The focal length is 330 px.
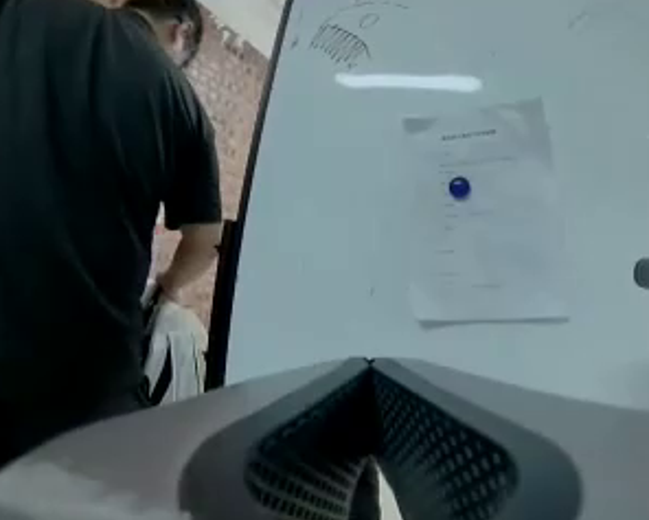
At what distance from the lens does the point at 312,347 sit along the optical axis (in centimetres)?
51.9

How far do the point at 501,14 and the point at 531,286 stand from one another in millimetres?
420

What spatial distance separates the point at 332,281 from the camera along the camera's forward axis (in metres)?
0.506

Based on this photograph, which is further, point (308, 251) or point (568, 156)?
point (308, 251)

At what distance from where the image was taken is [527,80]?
37.5cm

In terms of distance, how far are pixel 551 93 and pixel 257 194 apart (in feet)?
1.631

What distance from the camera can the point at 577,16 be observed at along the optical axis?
33.0 cm

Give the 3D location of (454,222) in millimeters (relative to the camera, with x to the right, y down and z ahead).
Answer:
(177, -47, 428)

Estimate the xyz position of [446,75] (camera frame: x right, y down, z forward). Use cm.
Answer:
(18.4, -27.4, 42.6)

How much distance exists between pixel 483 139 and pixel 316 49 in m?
0.345

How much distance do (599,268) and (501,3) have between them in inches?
17.05

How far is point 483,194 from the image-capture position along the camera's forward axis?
1.348 ft

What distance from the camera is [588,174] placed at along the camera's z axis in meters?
0.349

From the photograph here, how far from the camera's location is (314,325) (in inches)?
20.37

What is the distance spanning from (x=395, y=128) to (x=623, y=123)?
0.334 metres

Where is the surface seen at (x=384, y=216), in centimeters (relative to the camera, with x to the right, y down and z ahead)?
(8.7, -6.2, 47.1)

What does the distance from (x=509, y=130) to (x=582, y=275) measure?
0.719ft

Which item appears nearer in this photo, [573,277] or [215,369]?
[573,277]

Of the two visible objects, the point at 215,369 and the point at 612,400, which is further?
the point at 215,369

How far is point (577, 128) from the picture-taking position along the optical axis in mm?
350

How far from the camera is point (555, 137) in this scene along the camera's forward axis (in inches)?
14.35
